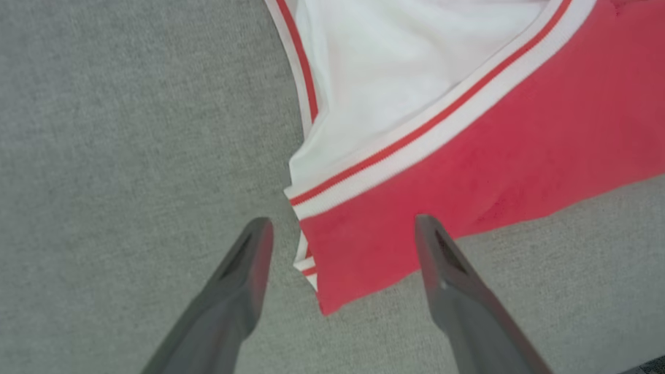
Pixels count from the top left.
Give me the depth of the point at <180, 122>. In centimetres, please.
roughly 17 centimetres
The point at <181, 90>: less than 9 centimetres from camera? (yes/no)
no
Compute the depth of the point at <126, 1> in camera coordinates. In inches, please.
roughly 6 inches
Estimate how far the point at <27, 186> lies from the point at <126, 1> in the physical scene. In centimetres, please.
roughly 10 centimetres
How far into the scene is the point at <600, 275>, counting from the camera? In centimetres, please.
roughly 19 centimetres
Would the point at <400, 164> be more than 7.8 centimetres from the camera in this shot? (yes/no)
yes
